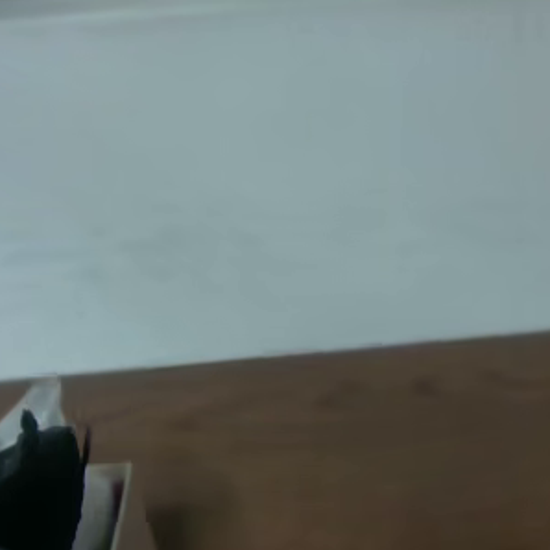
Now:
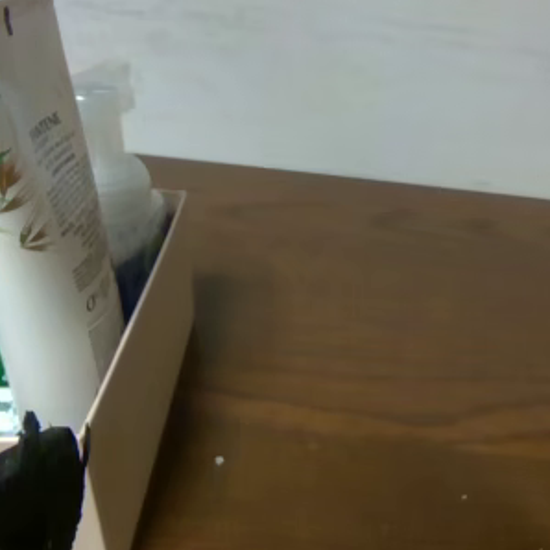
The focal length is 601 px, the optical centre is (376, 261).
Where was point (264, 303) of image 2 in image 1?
[226, 527]
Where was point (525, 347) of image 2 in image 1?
[474, 520]
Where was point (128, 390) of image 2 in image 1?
out of view
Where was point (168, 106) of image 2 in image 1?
[112, 323]
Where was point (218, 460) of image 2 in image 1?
out of view
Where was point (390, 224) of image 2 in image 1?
[337, 401]
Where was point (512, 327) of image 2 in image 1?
[460, 498]
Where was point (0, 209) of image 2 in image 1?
out of view
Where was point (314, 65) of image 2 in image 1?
[241, 264]
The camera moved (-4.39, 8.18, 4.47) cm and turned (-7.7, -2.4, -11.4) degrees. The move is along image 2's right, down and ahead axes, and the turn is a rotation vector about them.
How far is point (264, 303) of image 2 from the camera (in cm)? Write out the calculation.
In image 1: (226, 527)
Lens distortion: small
Without the rotation = (226, 527) rotated by (7.7, 2.4, 11.4) degrees = (219, 404)
Shift in y = 404 − 303 = 101 px
Pixels from centre = 404 − 261 = 143 px
Depth = (focal length × move down − pixels from centre × move ahead) ÷ shift = (601 × 8.18 − 143 × 4.47) ÷ 101 = (4916.18 − 639.21) ÷ 101 = 4276.97 ÷ 101 = 42.3 cm
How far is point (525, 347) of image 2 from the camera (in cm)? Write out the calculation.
In image 1: (474, 520)
Lens distortion: small
Without the rotation = (474, 520) rotated by (7.7, 2.4, 11.4) degrees = (451, 446)
Shift in y = 446 − 347 = 99 px
Pixels from centre = 446 − 261 = 185 px
Depth = (focal length × move down − pixels from centre × move ahead) ÷ shift = (601 × 8.18 − 185 × 4.47) ÷ 99 = (4916.18 − 826.95) ÷ 99 = 4089.23 ÷ 99 = 41.3 cm
